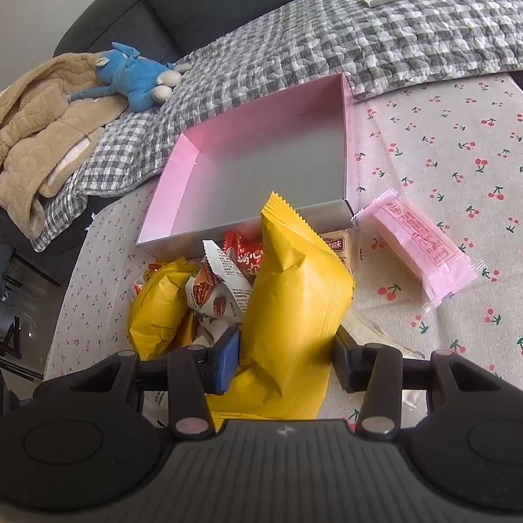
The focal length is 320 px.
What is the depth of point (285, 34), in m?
0.453
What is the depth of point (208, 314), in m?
0.235
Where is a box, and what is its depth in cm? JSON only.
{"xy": [262, 171], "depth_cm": 35.8}
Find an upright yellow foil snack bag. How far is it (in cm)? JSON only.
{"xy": [296, 303], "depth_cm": 12.4}
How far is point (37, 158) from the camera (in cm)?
60.5
